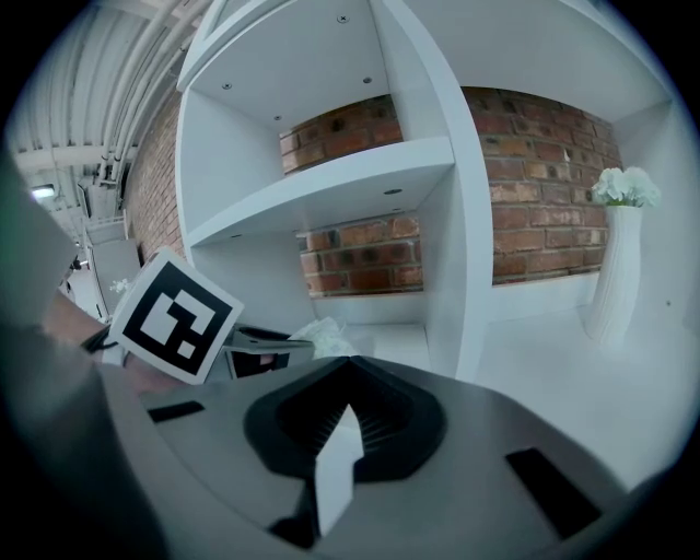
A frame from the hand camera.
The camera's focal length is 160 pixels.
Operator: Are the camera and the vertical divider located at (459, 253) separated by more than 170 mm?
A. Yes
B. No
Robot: B
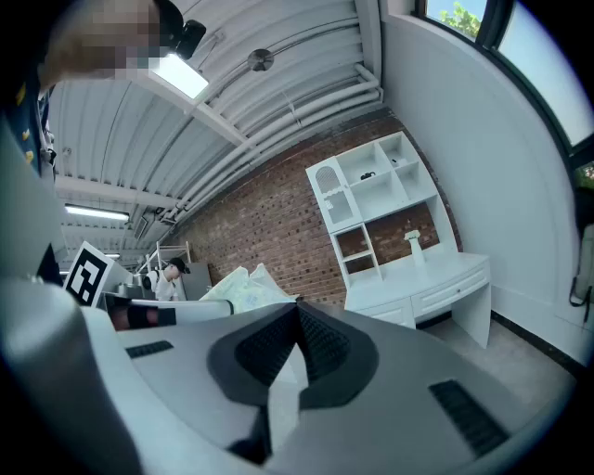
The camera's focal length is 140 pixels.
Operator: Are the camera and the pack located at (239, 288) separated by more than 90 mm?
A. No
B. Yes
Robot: B
